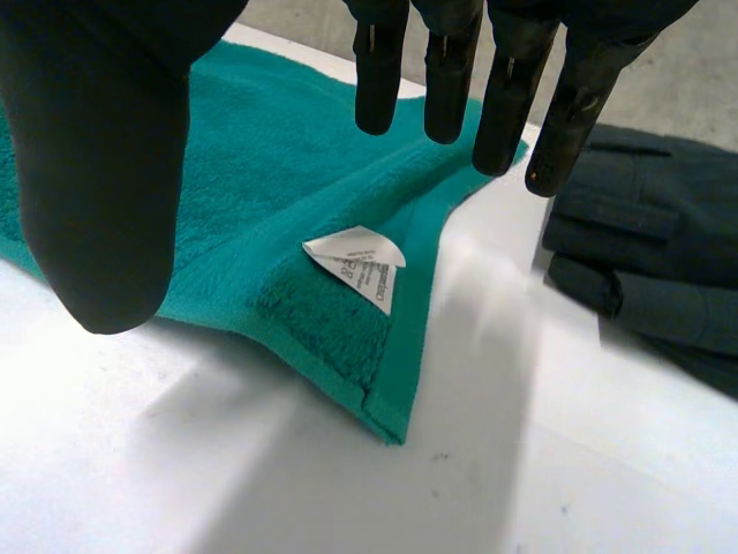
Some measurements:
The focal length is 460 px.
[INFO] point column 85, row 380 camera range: 6 in
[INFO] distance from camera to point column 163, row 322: 7 in
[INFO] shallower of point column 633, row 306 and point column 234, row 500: Point column 234, row 500
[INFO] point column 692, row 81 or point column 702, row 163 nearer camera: Point column 702, row 163
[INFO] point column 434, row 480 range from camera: 6 in
